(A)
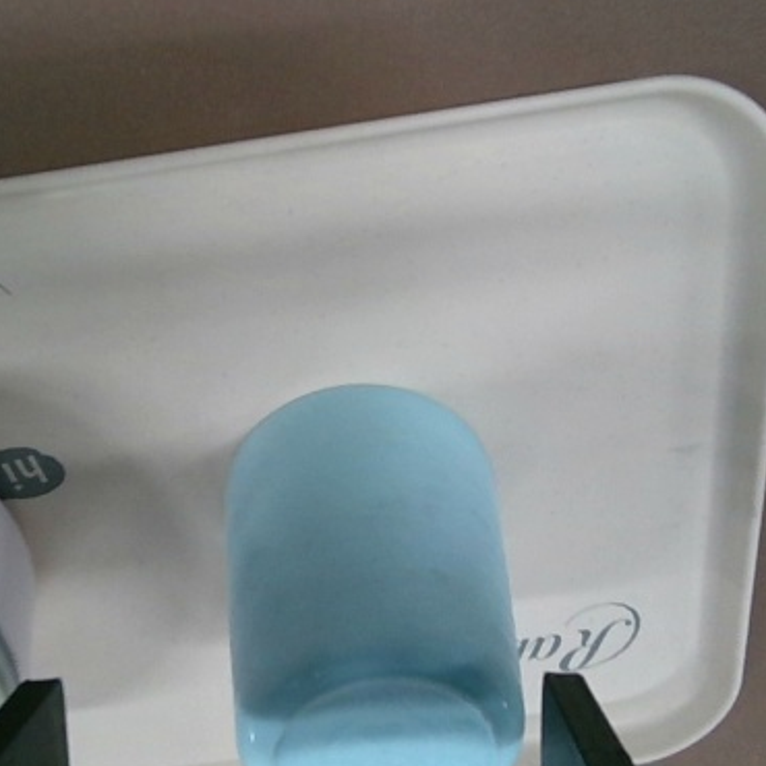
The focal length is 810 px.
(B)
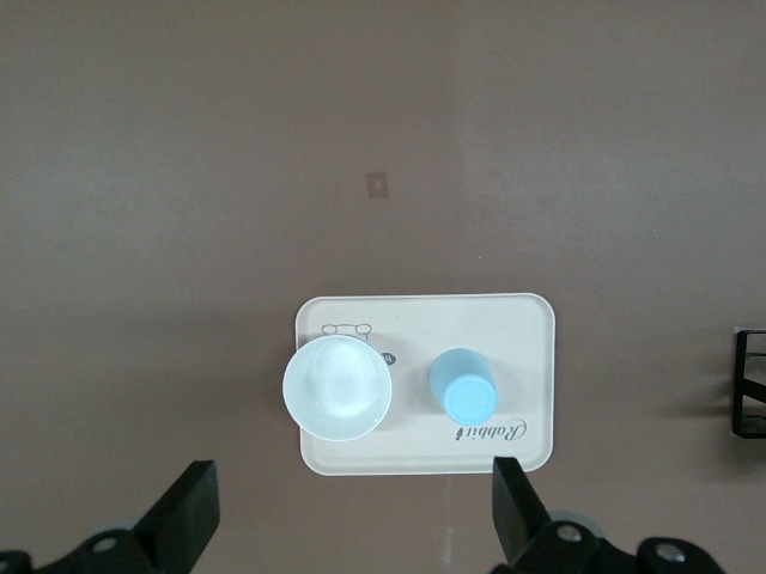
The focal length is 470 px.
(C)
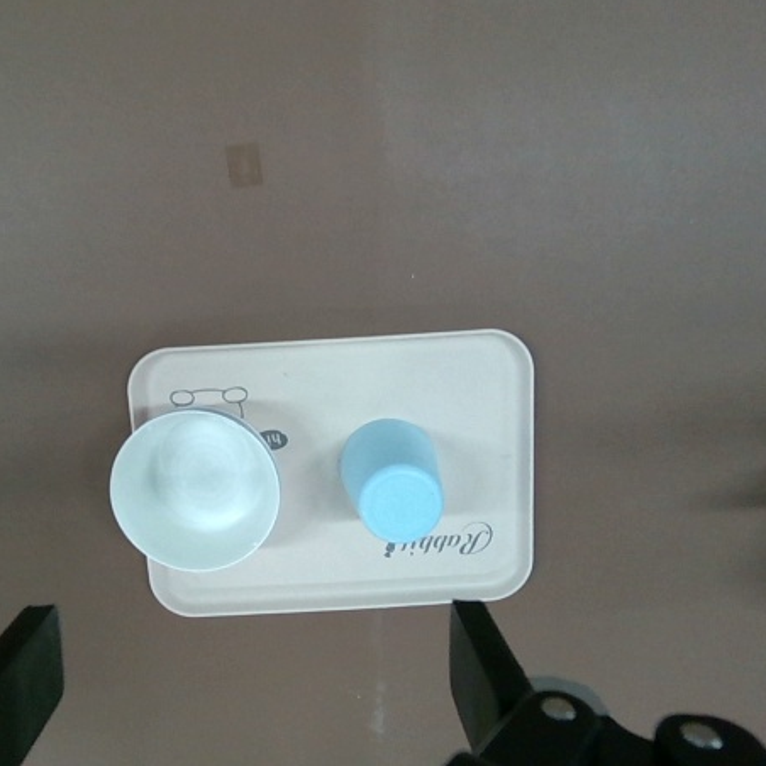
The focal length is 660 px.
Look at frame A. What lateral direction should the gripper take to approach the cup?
right
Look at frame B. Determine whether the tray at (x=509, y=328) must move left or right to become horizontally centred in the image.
left
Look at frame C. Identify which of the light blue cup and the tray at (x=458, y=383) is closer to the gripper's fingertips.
the light blue cup
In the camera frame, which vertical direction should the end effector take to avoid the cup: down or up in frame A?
down
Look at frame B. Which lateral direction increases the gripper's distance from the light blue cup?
left
